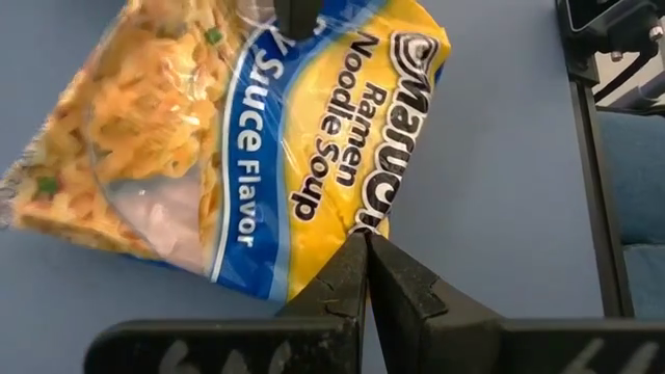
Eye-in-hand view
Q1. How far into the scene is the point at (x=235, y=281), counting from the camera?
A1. 0.088 m.

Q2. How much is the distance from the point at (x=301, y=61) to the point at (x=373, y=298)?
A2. 0.071 m.

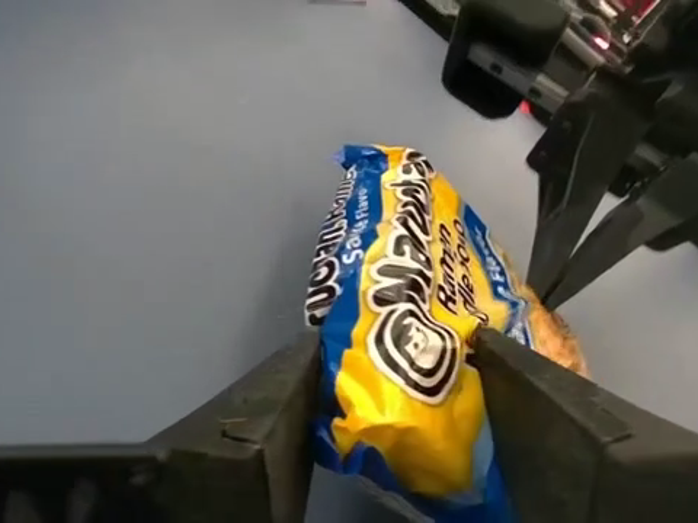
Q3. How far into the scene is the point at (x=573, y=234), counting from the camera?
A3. 0.168 m.

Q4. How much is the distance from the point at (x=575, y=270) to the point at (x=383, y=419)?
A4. 0.116 m.

